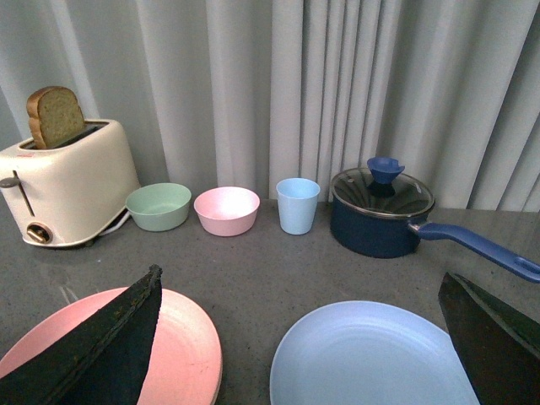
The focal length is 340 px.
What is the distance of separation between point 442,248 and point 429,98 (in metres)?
0.260

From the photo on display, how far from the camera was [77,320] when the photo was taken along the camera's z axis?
1.304ft

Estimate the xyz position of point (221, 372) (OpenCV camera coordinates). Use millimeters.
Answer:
(-50, 169, 340)

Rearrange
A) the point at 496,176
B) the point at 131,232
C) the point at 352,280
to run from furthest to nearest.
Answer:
the point at 496,176, the point at 131,232, the point at 352,280

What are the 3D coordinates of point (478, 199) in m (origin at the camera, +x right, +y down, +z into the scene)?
(0.430, -0.015, 0.687)

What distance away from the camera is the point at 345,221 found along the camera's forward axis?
55.2cm

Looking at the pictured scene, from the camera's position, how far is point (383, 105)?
1.942 feet

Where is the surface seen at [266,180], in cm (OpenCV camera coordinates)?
(-0.9, -5.5, 71.8)

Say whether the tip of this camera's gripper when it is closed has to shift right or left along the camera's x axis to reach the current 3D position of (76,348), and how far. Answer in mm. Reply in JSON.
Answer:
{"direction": "left", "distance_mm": 47}

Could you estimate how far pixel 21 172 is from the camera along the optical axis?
483 millimetres

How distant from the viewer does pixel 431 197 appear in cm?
55.0

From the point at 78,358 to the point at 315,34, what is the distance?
565 millimetres

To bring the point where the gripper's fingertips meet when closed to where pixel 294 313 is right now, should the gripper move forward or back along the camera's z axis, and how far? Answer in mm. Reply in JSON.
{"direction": "forward", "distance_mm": 350}

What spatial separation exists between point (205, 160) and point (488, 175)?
1.872 feet

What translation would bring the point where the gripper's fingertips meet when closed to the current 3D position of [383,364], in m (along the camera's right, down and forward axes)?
(0.120, 0.155, 0.277)

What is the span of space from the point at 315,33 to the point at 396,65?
0.156 metres

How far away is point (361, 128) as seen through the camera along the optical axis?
61.0 cm

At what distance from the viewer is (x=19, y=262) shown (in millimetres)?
530

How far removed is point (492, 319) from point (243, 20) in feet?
1.903

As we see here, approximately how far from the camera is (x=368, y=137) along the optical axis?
62.3 cm

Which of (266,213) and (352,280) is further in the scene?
(266,213)

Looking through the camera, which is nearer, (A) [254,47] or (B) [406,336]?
(B) [406,336]

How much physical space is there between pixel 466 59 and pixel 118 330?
67.5 cm

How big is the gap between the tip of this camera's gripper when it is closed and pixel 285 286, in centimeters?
40.5

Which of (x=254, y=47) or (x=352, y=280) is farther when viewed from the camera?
(x=254, y=47)

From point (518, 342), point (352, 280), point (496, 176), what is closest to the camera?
point (518, 342)

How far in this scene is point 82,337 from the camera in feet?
0.229
